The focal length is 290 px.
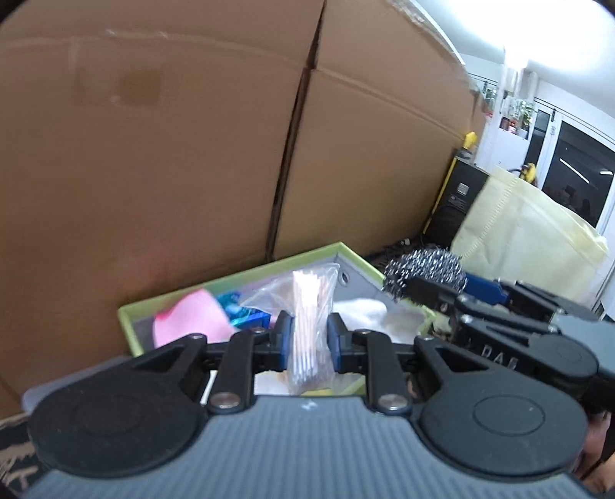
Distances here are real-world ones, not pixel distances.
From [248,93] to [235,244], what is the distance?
0.489 ft

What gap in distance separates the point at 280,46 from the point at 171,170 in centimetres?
13.9

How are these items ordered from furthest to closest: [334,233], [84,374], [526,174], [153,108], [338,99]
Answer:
[526,174] > [334,233] > [338,99] > [84,374] > [153,108]

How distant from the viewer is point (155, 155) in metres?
0.178

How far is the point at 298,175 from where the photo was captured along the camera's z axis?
0.300 meters

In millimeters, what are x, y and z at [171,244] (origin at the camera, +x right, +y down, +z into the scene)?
(-118, -5, 228)

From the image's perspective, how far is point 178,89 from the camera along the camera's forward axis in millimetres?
163

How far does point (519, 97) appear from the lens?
4.252 ft

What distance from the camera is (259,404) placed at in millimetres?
60

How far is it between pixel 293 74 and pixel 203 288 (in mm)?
219

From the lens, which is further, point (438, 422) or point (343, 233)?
point (343, 233)

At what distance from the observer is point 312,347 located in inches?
4.99

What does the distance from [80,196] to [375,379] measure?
20.1 centimetres

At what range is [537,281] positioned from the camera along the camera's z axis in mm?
295

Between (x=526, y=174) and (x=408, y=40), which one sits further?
(x=526, y=174)

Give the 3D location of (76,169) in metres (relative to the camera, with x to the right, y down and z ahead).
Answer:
(-0.151, -0.052, 0.136)

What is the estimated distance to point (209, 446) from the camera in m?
0.045

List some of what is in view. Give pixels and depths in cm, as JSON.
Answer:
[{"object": "green-rimmed bin", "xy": [246, 270], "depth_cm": 29.1}, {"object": "pale yellow fabric bag", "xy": [531, 245], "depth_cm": 29.9}]
